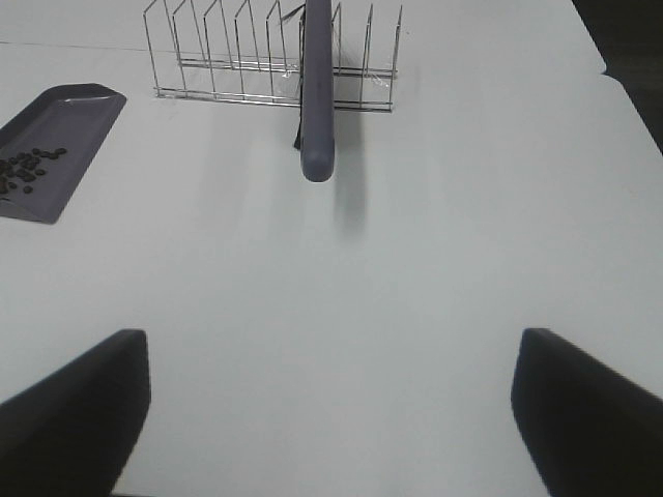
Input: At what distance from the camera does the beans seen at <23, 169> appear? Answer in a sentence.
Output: I'd estimate 55.9 centimetres.
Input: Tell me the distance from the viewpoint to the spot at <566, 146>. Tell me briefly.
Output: Roughly 59.4 centimetres from the viewpoint.
